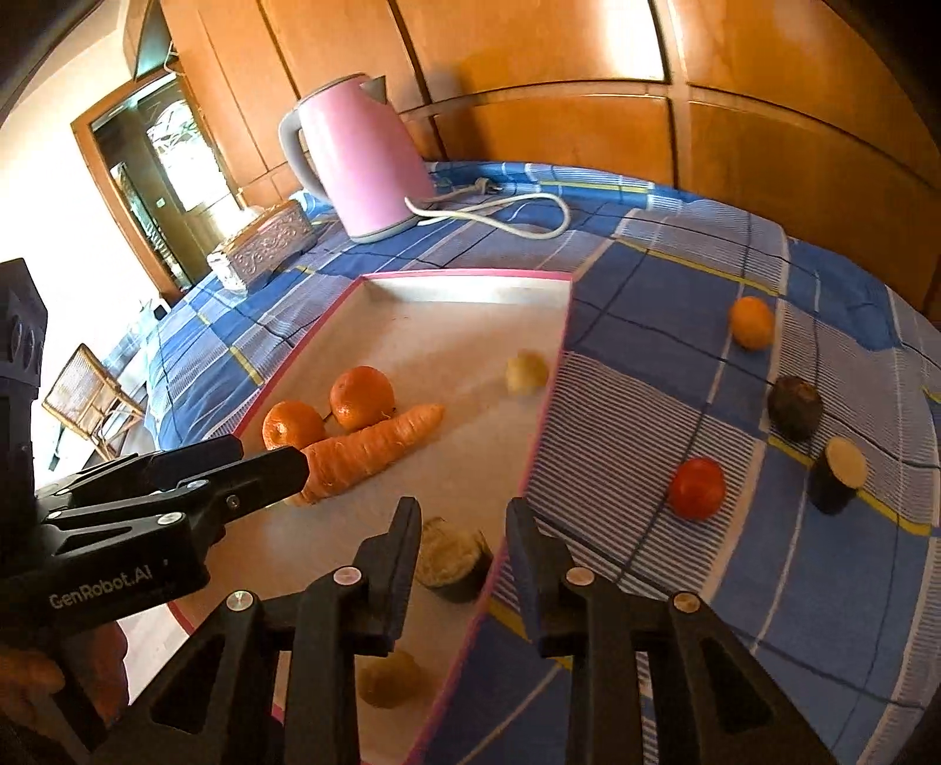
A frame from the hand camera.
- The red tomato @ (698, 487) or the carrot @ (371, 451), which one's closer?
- The red tomato, it seems.
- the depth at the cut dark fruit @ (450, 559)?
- Around 13.6 cm.
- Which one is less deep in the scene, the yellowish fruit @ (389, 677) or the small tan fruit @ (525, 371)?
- Pretty sure it's the yellowish fruit.
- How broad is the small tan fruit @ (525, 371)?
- About 2.7 cm across.
